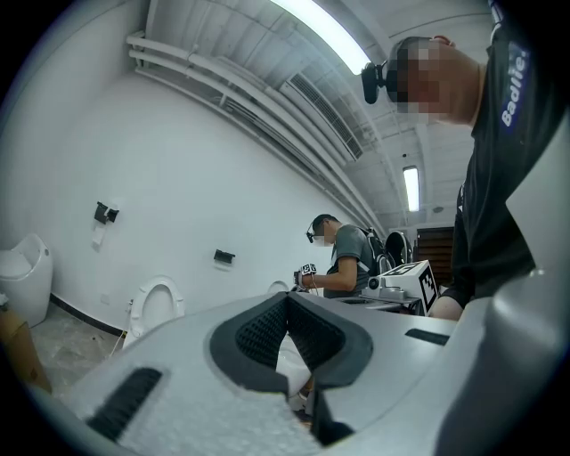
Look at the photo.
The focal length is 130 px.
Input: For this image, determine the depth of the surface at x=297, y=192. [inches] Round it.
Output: 75 inches
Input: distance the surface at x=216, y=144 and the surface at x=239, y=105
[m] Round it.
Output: 0.55 meters
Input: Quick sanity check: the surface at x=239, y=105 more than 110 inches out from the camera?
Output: no
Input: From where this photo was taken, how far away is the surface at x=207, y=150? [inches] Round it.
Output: 46 inches
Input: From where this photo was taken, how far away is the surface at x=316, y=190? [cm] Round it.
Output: 219 centimeters
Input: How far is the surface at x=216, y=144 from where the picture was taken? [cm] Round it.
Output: 123 centimeters
